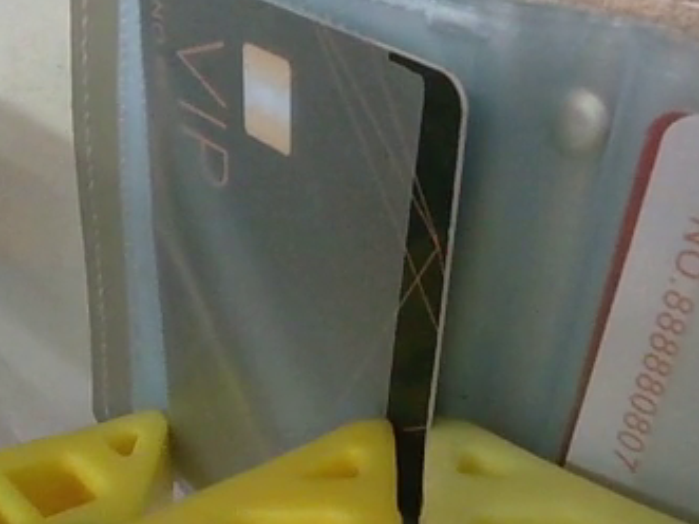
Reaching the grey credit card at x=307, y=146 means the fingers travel 0.013 meters left, 0.028 meters up and 0.025 meters forward.
